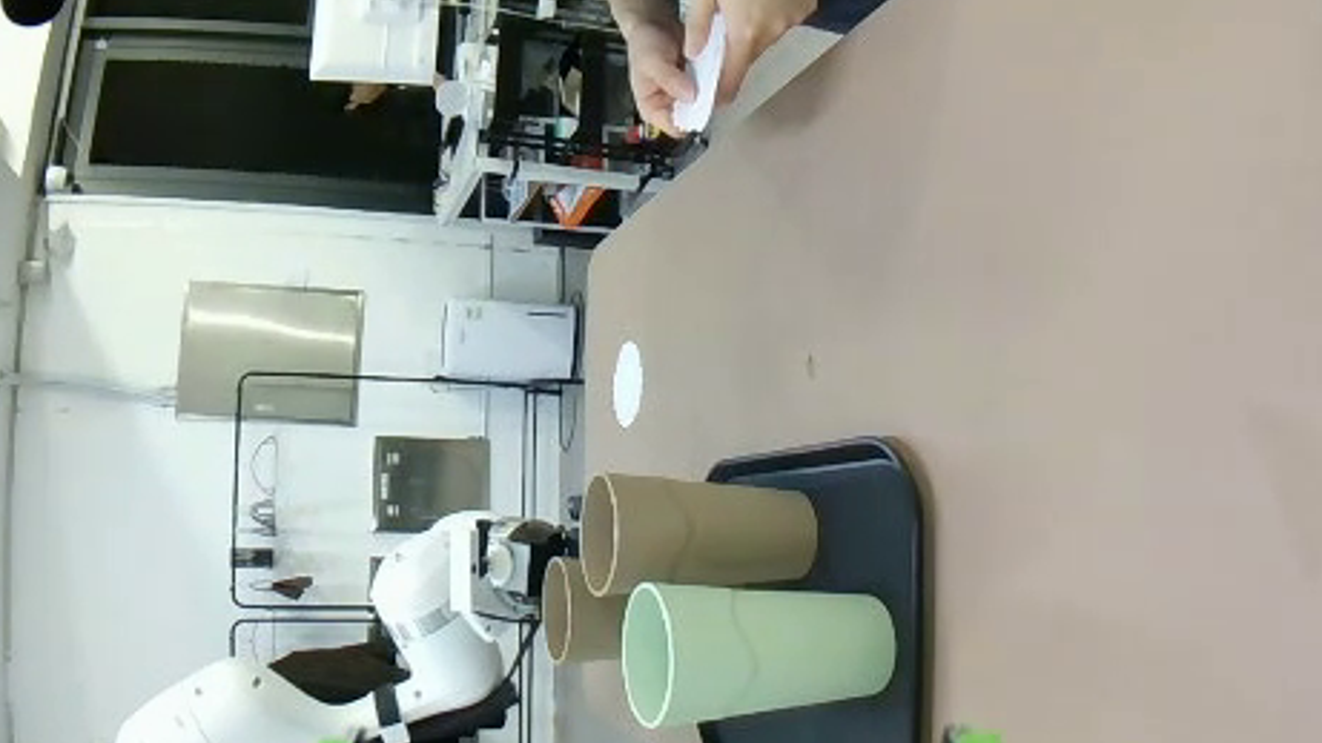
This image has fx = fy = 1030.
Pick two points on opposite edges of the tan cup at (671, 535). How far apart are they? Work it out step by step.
True size ≈ 16.9 cm
Edges: (583, 535), (815, 535)
Size in the image = 815 - 583 = 232 px
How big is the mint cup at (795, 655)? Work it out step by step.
True size ≈ 17.2 cm
Edges: (623, 655), (893, 655)
Size in the image = 893 - 623 = 270 px
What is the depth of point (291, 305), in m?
4.480
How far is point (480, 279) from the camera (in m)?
4.697
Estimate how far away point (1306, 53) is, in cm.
33.2
